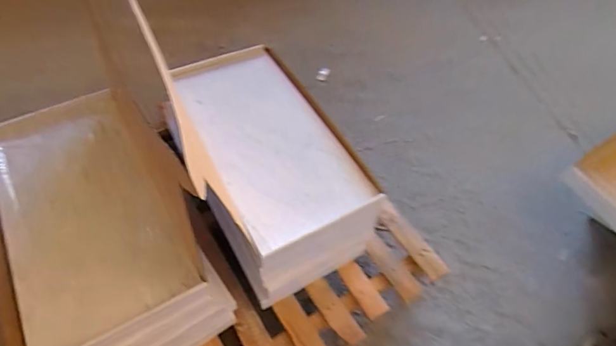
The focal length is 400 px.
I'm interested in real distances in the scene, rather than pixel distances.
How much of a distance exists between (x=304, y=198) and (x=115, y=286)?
42.4cm

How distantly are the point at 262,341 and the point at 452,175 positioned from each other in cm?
87.1

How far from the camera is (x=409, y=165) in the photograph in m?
1.44

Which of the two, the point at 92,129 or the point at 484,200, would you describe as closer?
the point at 92,129

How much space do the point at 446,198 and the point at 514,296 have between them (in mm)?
371

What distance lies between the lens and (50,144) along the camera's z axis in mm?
986

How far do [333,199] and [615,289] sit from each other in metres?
1.08

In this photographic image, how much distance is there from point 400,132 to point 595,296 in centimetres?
83.0

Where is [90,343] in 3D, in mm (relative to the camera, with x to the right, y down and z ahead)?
(-375, 294, 691)

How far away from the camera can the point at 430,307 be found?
114.2 cm

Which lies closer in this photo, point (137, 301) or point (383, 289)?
point (137, 301)

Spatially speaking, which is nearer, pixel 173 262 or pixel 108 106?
pixel 173 262

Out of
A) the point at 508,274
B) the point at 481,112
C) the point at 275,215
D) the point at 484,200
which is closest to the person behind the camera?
the point at 275,215

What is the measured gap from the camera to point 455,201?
1381 mm

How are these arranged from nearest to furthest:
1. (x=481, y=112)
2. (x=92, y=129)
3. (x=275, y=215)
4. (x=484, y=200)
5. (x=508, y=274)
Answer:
1. (x=275, y=215)
2. (x=92, y=129)
3. (x=508, y=274)
4. (x=484, y=200)
5. (x=481, y=112)

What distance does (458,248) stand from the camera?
4.177ft

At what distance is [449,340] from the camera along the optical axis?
1.09 meters

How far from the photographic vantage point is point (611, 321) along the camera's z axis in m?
1.28

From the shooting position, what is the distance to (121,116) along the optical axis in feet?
3.44

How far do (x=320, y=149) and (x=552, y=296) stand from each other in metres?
0.80

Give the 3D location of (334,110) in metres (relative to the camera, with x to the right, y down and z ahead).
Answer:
(0.104, -0.247, 1.584)

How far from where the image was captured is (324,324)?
101.6cm

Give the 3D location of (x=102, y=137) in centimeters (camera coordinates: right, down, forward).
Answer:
(-53.7, -9.2, 104.9)
